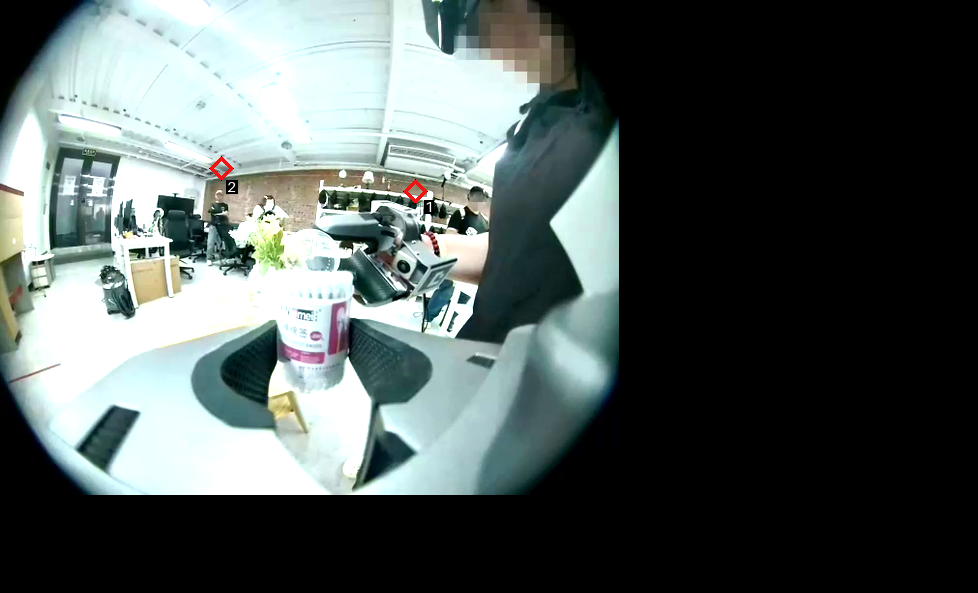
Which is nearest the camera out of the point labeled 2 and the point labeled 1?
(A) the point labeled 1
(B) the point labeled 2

(A)

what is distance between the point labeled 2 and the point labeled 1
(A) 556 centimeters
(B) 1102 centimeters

(A)

